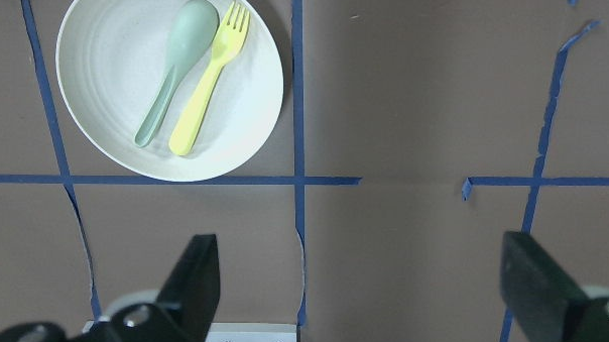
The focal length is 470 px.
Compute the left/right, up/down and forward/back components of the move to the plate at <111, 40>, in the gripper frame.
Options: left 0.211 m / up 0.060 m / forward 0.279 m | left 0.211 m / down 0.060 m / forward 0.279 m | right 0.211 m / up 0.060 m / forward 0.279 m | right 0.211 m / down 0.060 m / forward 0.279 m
left 0.211 m / up 0.060 m / forward 0.279 m

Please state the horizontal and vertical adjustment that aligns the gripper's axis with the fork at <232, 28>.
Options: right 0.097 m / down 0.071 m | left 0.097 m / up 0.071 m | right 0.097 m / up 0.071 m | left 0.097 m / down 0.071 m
left 0.097 m / up 0.071 m

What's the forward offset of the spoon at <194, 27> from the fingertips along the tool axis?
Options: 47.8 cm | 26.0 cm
26.0 cm

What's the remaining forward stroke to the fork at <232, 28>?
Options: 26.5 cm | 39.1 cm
26.5 cm

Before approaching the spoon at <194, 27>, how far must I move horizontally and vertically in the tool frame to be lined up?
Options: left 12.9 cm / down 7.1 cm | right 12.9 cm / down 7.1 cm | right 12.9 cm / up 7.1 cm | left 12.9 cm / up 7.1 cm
left 12.9 cm / up 7.1 cm

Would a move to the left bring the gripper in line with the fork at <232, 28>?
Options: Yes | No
Yes

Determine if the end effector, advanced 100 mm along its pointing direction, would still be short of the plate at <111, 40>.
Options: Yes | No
Yes

